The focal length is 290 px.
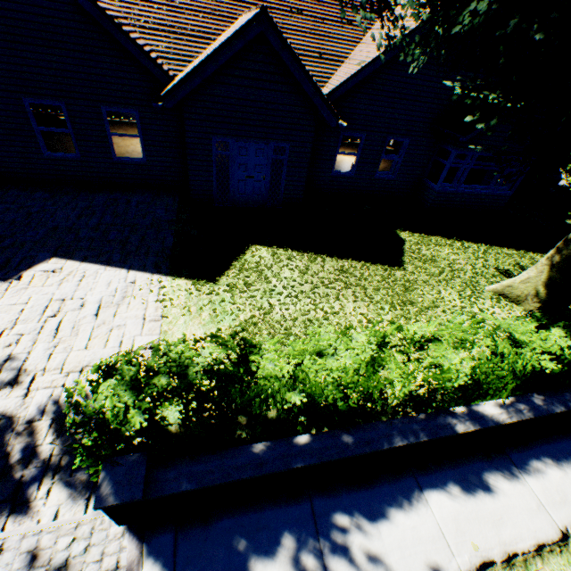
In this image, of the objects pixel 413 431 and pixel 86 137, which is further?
pixel 86 137

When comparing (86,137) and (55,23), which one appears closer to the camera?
(55,23)

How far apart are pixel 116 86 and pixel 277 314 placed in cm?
844

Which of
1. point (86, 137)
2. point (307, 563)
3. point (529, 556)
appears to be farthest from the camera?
point (86, 137)

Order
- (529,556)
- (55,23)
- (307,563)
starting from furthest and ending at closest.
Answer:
1. (55,23)
2. (529,556)
3. (307,563)

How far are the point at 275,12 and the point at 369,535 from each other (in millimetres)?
14247

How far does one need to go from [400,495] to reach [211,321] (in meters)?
4.44

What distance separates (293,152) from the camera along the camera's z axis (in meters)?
9.78

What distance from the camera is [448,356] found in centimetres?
405

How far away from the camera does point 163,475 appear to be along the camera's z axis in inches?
127

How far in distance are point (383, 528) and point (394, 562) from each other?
1.07 ft

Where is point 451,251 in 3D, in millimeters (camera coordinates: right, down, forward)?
(5847, -1213, 10086)

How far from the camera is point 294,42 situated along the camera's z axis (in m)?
9.92

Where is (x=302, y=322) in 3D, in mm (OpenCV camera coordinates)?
(396, 843, 6504)

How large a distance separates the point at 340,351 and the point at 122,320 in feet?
14.8

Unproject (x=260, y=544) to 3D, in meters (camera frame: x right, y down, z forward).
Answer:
(-0.31, 3.13, 3.45)

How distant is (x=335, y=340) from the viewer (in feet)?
13.1

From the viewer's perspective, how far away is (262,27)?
7137 mm

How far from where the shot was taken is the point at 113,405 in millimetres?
2797

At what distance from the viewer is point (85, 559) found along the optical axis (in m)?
3.22

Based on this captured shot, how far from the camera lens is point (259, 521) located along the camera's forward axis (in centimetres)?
362

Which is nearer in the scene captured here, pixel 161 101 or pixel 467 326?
pixel 467 326

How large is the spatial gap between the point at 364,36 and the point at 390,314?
10804 millimetres
